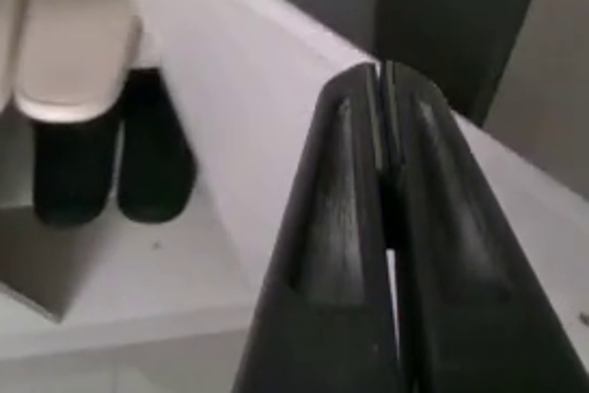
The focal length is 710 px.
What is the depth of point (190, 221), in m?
1.003
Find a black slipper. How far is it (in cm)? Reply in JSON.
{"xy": [76, 147], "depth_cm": 76.4}
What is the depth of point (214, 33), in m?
0.330
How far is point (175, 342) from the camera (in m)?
1.098
